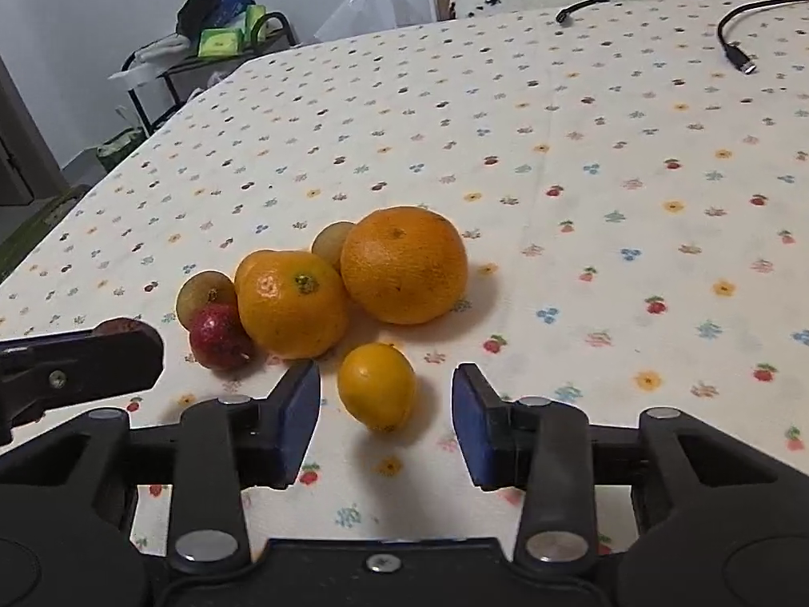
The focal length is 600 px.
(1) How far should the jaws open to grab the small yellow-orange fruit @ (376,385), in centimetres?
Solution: From the image, the width of the small yellow-orange fruit @ (376,385) is estimated at 2.3 centimetres.
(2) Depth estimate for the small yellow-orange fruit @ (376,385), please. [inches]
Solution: Seen from the camera, the small yellow-orange fruit @ (376,385) lies at a depth of 6.6 inches.
